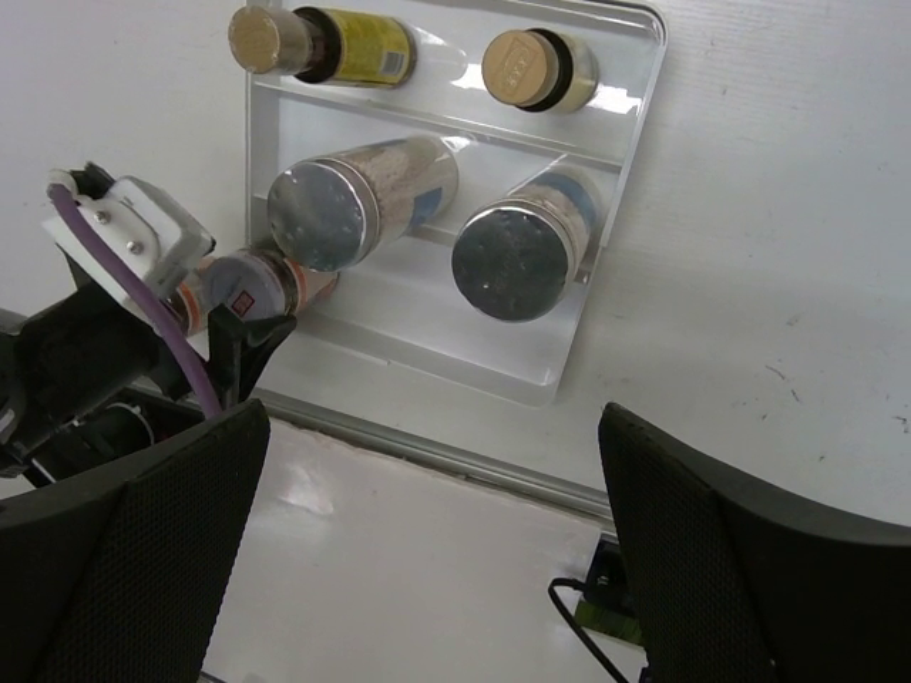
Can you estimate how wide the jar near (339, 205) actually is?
About 5 centimeters, judging by the image.
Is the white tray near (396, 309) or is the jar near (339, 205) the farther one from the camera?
The white tray, it's more distant.
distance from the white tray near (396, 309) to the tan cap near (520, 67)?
Looks like 26 centimeters.
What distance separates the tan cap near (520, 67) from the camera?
About 22 centimeters.
